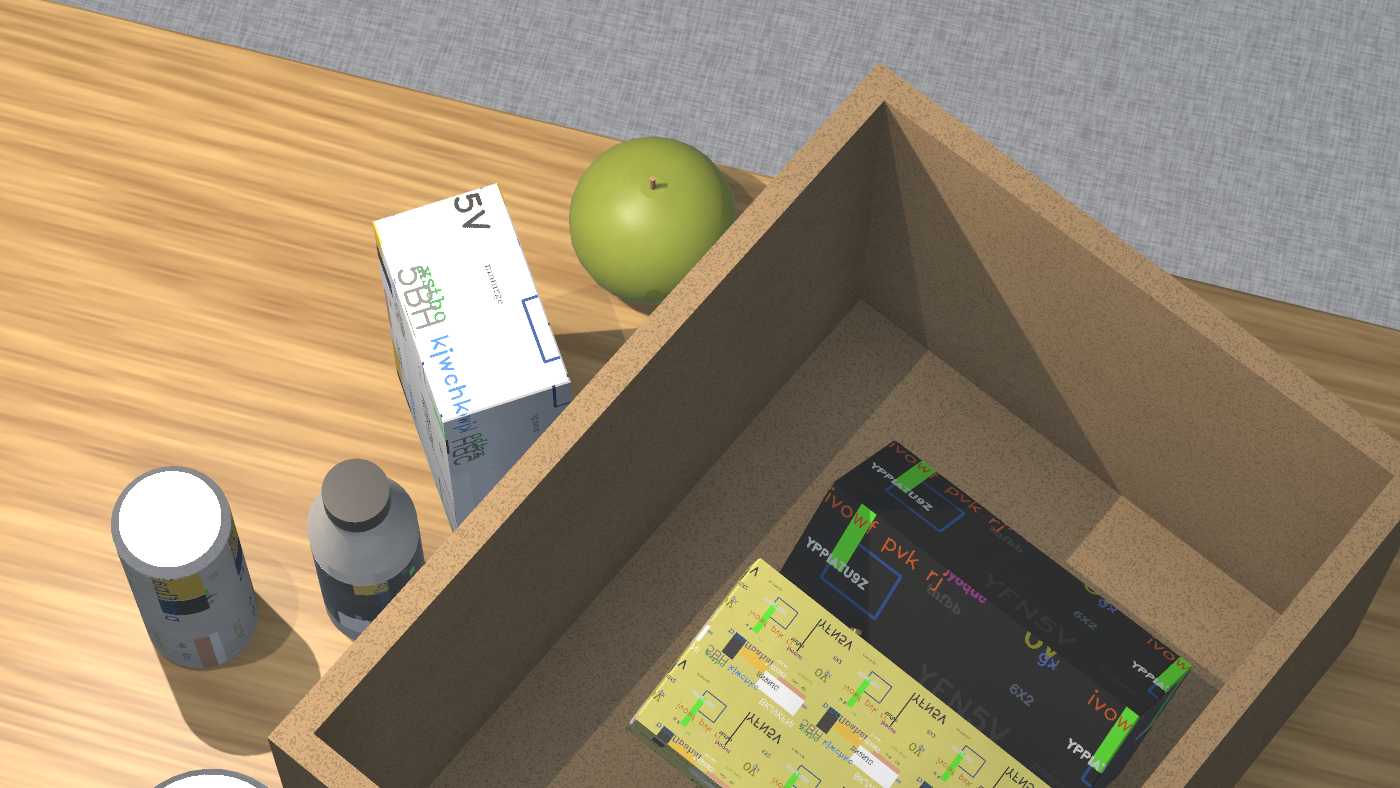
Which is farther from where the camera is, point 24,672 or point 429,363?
point 24,672

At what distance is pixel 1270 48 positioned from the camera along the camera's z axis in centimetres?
275.9

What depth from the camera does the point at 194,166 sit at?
1934 mm

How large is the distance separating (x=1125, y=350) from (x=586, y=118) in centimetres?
104.7

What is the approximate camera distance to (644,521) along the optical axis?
183.2 cm

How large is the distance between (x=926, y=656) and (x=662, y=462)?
5.87 inches

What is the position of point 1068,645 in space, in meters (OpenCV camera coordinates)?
(0.165, 0.112, 1.750)

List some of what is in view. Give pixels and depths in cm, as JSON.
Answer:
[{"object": "box", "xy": [469, 341], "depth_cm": 170.8}, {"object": "bottle", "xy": [362, 543], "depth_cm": 173.8}]

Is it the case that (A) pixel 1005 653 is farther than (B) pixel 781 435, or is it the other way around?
(B) pixel 781 435

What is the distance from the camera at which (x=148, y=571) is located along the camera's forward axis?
5.627ft

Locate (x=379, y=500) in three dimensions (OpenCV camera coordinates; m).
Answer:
(-0.141, 0.047, 1.721)

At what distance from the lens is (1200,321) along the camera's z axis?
1.668 metres

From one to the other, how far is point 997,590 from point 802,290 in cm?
16.6

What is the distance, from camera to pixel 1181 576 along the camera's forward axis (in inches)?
73.04

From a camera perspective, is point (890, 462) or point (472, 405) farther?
point (890, 462)

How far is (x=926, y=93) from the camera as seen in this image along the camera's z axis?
2743 mm

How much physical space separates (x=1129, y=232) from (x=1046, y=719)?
99.5 cm

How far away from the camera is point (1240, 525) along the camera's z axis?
179.9 centimetres
